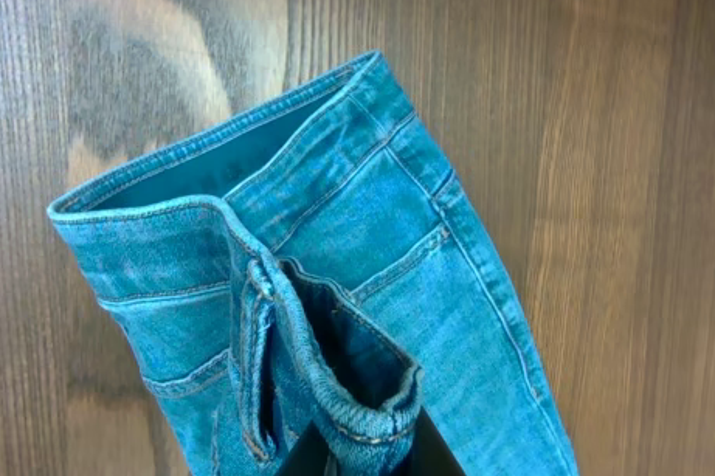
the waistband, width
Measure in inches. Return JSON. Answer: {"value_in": 2.7}
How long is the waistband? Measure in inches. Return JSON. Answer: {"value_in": 7.4}
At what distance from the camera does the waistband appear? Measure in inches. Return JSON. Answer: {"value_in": 9.2}
